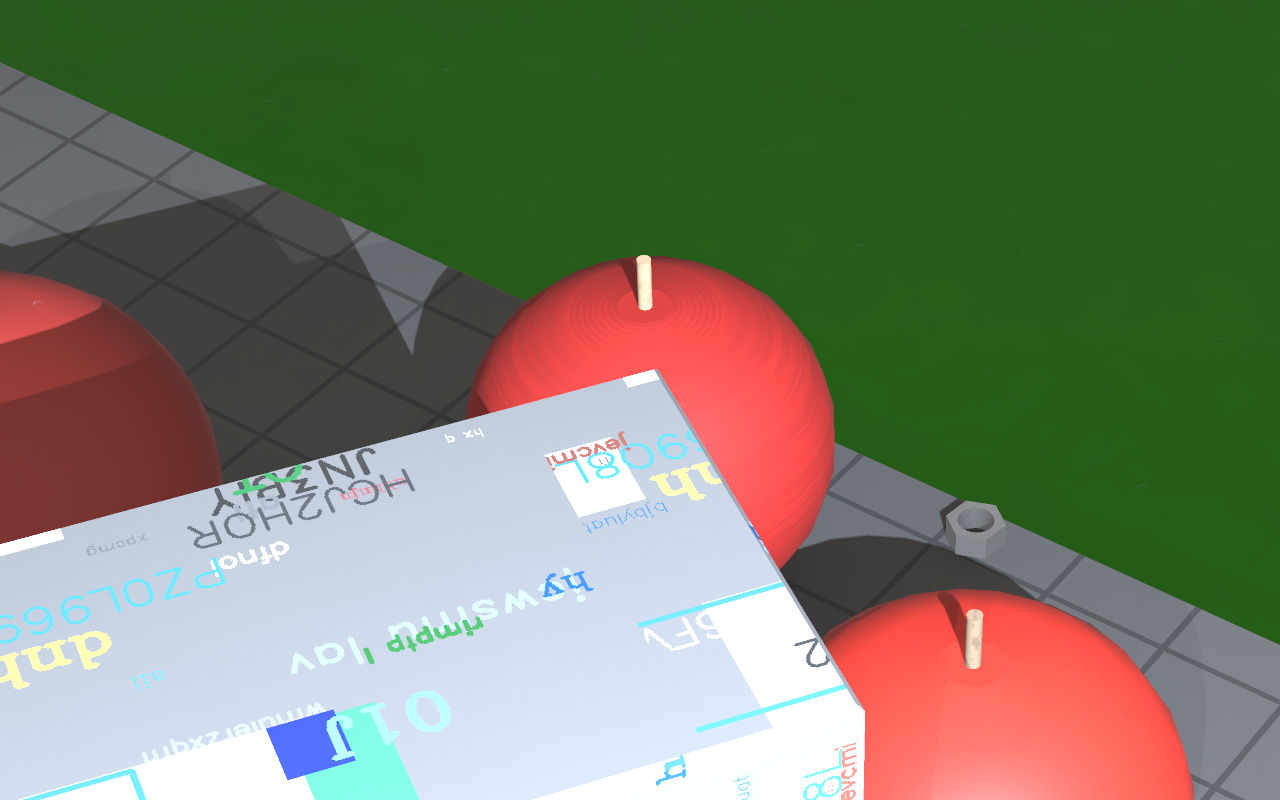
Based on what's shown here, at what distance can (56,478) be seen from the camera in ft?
1.90

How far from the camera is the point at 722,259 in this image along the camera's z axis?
2.19 meters

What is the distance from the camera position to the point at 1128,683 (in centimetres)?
54.7

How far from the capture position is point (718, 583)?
0.41 m

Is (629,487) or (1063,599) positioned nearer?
(629,487)

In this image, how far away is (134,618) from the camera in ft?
1.34

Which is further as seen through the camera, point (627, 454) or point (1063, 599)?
point (1063, 599)

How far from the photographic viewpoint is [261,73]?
2.36 meters

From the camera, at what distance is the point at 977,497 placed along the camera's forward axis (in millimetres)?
2021

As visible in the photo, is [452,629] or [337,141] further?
[337,141]

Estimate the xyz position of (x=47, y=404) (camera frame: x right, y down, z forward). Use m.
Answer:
(-0.097, 0.001, 0.584)

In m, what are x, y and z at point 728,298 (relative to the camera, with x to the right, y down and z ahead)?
(0.015, -0.018, 0.620)

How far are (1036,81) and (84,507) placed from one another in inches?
70.58

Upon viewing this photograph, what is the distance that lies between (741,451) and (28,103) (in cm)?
23.4

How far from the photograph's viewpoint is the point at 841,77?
2.33 metres

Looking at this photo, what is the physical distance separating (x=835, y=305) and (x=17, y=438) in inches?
62.70

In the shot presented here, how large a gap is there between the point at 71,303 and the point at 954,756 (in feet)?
0.58
